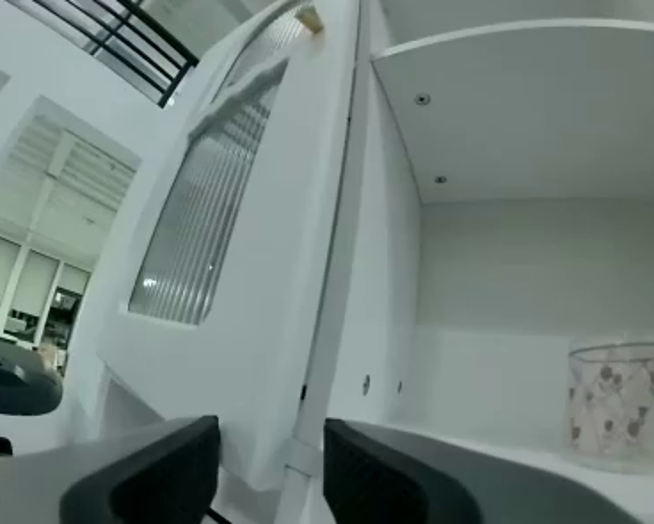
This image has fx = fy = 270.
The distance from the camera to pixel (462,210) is 38.1 cm.
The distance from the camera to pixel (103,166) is 173.7 cm.
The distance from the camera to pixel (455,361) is 30.7 cm.
